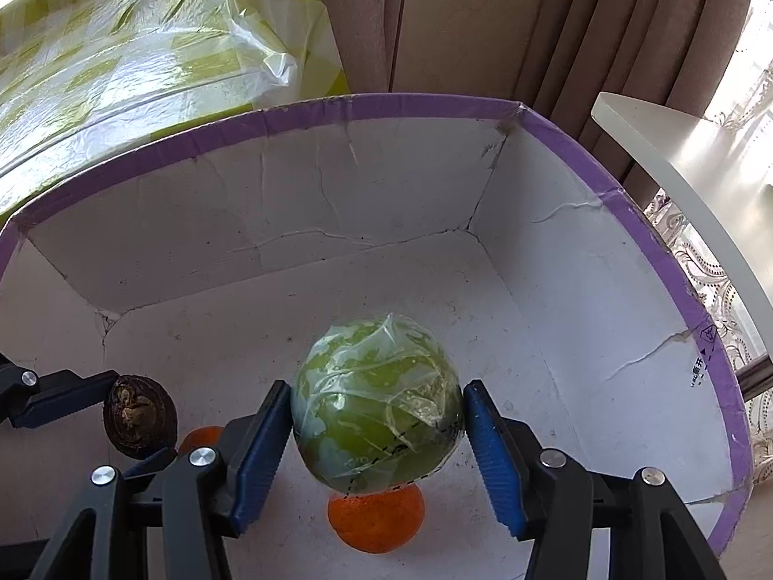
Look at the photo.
- Which way, right or left in the image, would the orange at pixel <376, 523> be shoved if the dark fruit at pixel <139, 411> were pushed straight into it?
= right
- Between the claim that the dark fruit at pixel <139, 411> is further left than the orange at pixel <376, 523> and the claim that the orange at pixel <376, 523> is further left than the dark fruit at pixel <139, 411>, which is correct, the second claim or the first claim?
= the first claim
- With scissors working up from the picture's bottom, which of the orange at pixel <376, 523> or the dark fruit at pixel <139, 411> do they reach first?
= the orange
